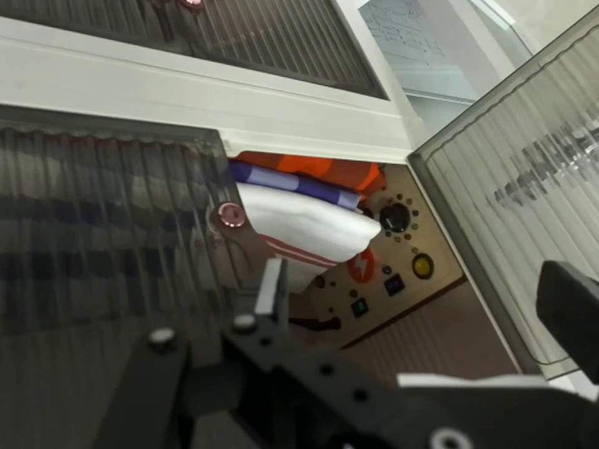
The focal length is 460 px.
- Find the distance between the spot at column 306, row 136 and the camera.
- Depth: 33.8 cm.
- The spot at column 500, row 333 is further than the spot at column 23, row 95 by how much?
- Estimated 9.7 cm.
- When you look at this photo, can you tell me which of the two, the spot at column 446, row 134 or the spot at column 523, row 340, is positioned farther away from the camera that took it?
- Looks like the spot at column 446, row 134.
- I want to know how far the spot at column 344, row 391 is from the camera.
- Approximately 8.5 cm.
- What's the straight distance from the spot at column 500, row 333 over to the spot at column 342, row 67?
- I'd say 26.6 cm.
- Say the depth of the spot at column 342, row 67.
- It's 41.9 cm away.
